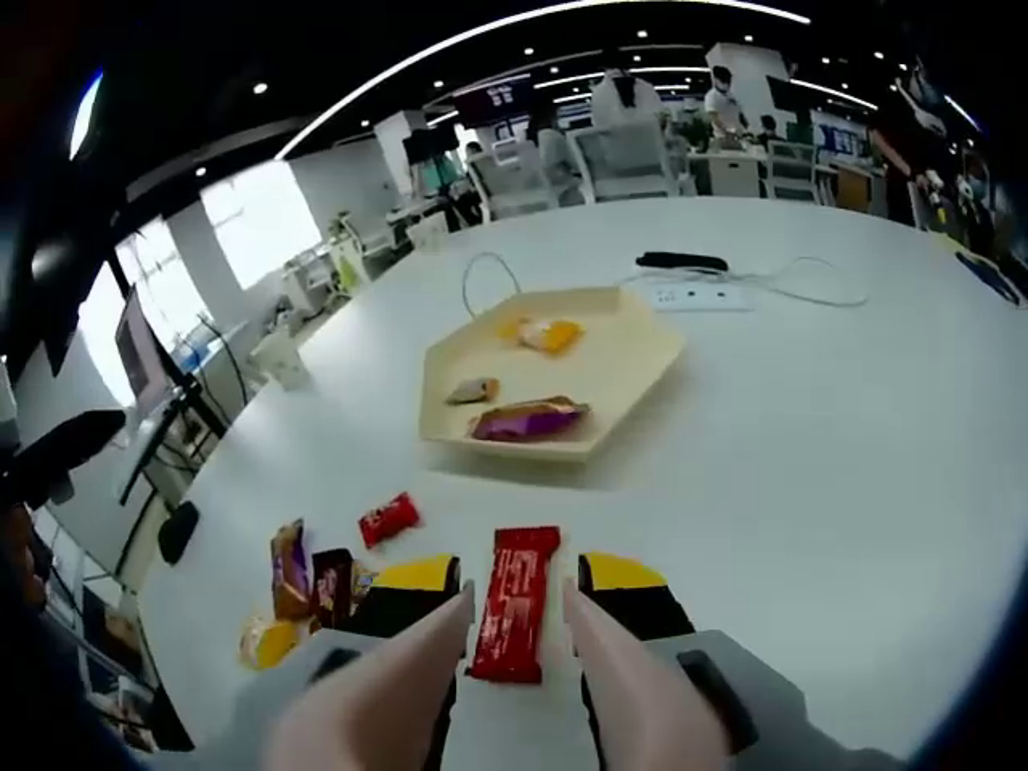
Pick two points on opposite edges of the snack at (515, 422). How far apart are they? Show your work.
Actual span ≈ 7.7 cm
Opposite edges: (469, 431), (587, 410)
Span in pixels = √((587 - 469)² + (431 - 410)²) = 120 px
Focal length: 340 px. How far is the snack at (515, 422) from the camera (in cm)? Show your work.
Depth = focal length × actual span / span in pixels = 340 × 7.7 / 120 = 21.8 cm
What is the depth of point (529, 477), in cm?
20.9
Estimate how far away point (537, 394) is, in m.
0.260
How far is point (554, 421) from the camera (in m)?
0.210
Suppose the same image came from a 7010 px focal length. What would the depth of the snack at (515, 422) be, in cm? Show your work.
Depth = focal length × actual span / span in pixels = 7010 × 7.7 / 120 = 449.8 cm
